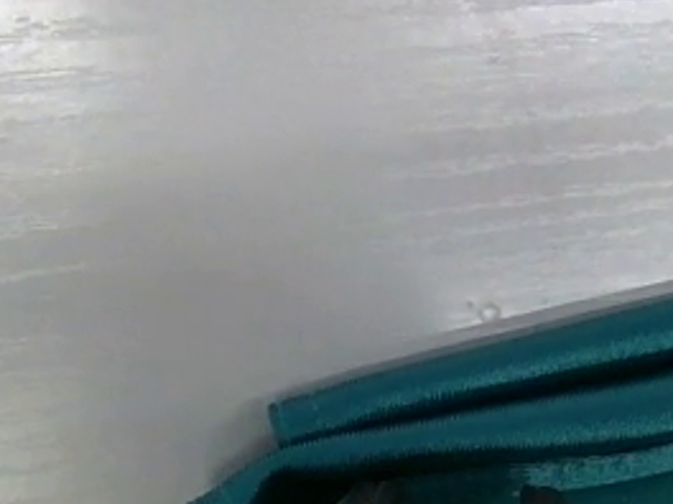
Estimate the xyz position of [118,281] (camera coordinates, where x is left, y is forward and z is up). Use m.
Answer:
(0.030, 0.148, -0.005)

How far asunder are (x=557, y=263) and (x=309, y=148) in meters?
0.042

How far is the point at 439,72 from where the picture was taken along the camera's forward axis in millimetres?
146

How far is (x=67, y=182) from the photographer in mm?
144

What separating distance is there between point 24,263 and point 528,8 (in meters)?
0.079

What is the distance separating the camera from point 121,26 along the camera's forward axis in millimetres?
140

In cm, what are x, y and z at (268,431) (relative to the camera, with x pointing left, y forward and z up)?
(1.0, 15.6, -2.8)

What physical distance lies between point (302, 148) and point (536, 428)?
0.054 m

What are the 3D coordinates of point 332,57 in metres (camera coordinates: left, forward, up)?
(0.000, 0.144, 0.026)

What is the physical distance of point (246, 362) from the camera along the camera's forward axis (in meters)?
0.153

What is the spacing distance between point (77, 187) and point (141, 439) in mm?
38

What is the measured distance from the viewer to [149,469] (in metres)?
0.155

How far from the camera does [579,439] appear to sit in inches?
5.90

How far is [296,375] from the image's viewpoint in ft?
0.507

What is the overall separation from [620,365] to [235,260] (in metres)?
0.062

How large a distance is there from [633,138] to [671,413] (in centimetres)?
4.3

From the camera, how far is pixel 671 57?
150mm

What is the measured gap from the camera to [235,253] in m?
0.149
